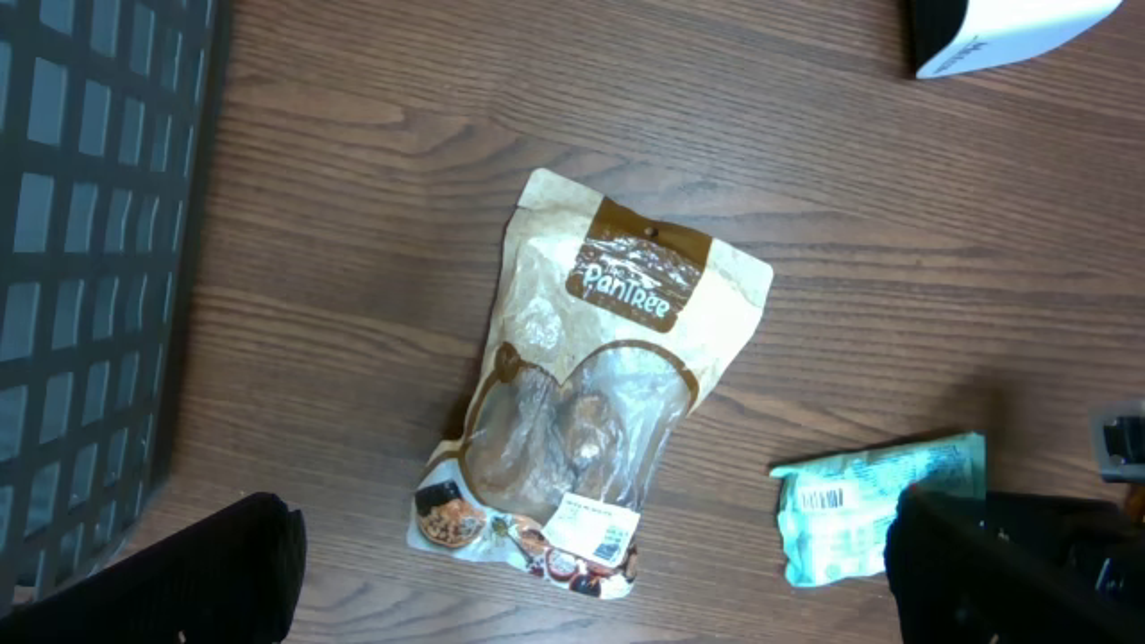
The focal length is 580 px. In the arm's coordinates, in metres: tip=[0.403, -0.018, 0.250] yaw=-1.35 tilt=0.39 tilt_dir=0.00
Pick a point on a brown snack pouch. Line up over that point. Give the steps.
Brown snack pouch: pixel (630, 296)
Where the gripper would land: (535, 351)
Offset right in the image ≈ 0.053 m
Offset up in the image ≈ 0.031 m
Image right, in the arm's axes = (cos(yaw), sin(yaw)) = (cos(-1.35), sin(-1.35)) = (0.219, -0.976)
Image up, in the arm's axes = (-sin(yaw), cos(yaw)) = (0.976, 0.219)
Move = offset right × image right + offset up × image up = 0.053 × (0.219, -0.976) + 0.031 × (0.976, 0.219) = (0.042, -0.045) m
Goal = tip + move = (0.403, -0.018) + (0.042, -0.045) = (0.445, -0.063) m
Length of the move = √(0.042² + (-0.045)²) = 0.062 m
Lined up to begin with (within 0.02 m)? 0.062 ≥ 0.02, so no
